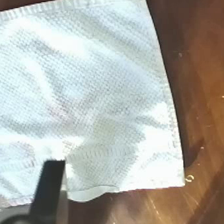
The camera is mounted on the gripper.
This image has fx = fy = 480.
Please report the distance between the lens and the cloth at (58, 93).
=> 588 millimetres
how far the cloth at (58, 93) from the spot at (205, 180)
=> 227 millimetres
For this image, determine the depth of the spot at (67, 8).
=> 530 millimetres
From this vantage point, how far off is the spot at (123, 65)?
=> 559 millimetres
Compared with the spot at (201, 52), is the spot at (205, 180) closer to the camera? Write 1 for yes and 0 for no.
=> 0
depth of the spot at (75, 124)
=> 610 millimetres
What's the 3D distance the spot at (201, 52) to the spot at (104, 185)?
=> 231 millimetres
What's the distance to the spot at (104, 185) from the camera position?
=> 659 millimetres
